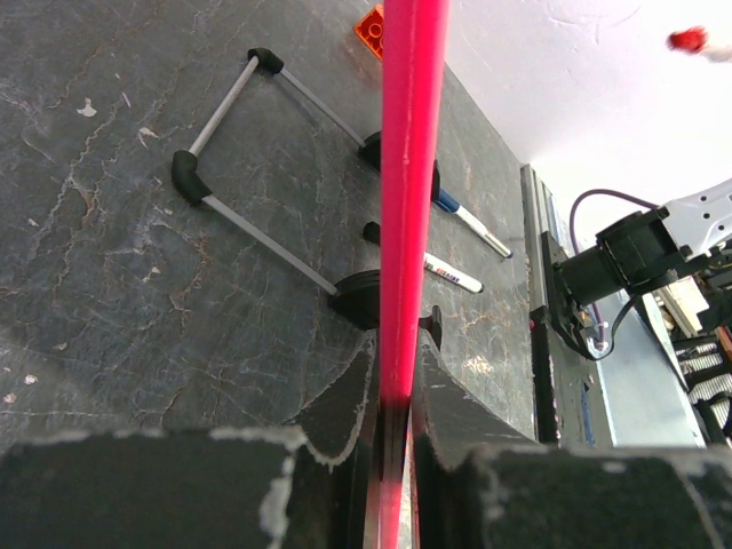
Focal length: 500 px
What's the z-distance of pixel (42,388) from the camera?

Estimated at 15.3 cm.

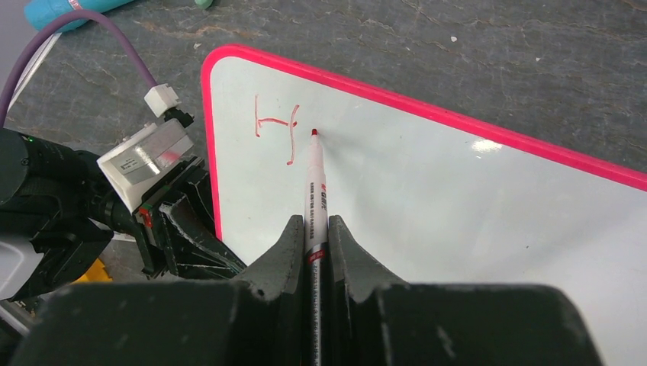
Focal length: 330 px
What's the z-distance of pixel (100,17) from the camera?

Estimated at 26.0 cm.

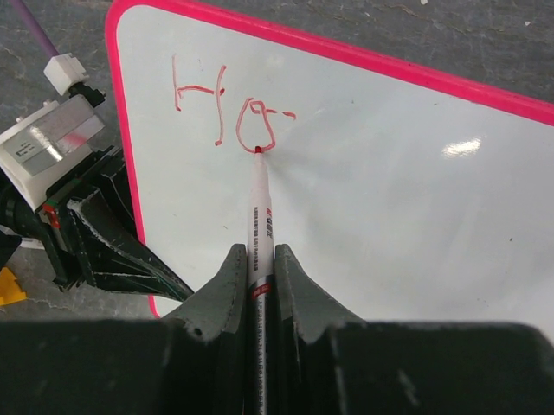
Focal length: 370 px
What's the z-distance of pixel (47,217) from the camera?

Estimated at 23.2 cm.

